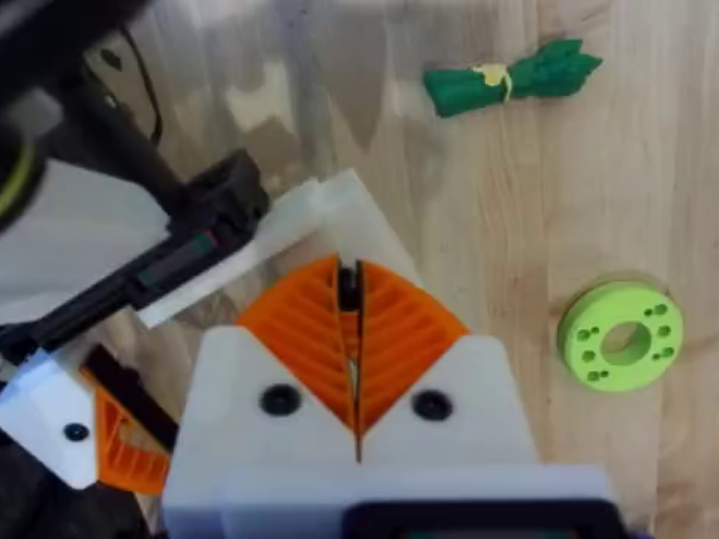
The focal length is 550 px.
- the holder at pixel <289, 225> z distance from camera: 7.2 in.
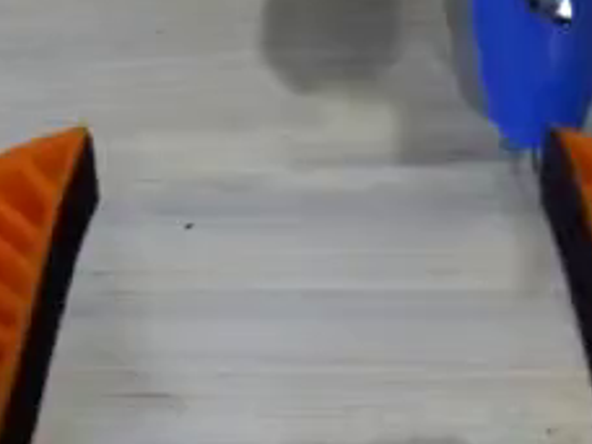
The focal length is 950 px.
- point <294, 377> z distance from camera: 17.2 in.
